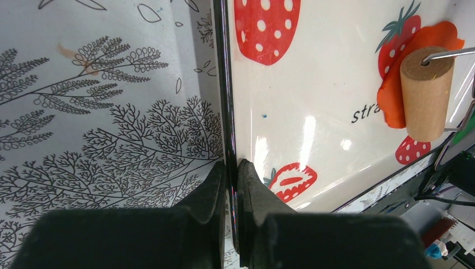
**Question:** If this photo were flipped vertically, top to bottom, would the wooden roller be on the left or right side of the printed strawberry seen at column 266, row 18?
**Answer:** right

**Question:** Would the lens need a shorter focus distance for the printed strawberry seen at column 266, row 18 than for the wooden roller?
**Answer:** yes

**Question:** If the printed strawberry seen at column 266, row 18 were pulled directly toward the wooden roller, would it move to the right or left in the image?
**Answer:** right

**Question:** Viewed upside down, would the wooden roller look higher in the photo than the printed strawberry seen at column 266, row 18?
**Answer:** yes

